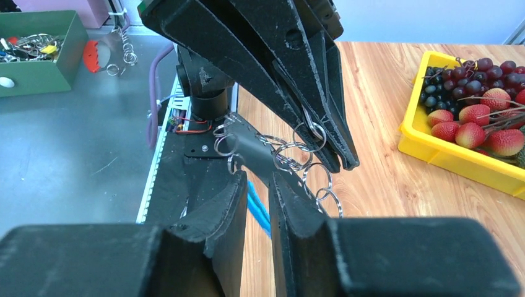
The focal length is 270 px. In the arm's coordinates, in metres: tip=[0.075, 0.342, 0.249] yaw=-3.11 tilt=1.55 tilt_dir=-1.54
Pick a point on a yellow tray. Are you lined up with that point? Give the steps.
Yellow tray: at (498, 174)
Where the gripper would land if lowered vertically: (246, 276)
Gap right in the picture ≈ 0.366 m
Gap up in the picture ≈ 0.131 m
Picture right, in the arm's axes = (cos(yaw), sin(yaw)) = (cos(-3.11), sin(-3.11)) = (-1.000, -0.032)
Picture up, in the arm's axes = (-sin(yaw), cos(yaw)) = (0.032, -1.000)
Move = gap right · picture right + gap up · picture up = 0.366 · (-1.000, -0.032) + 0.131 · (0.032, -1.000) = (-0.362, -0.143) m
New position = tip + move = (0.075, 0.342) + (-0.362, -0.143) = (-0.287, 0.199) m
Distance to move = √((-0.362)² + (-0.143)²) = 0.389 m
Lined up (within 0.02 m)? 0.389 ≥ 0.02, so no
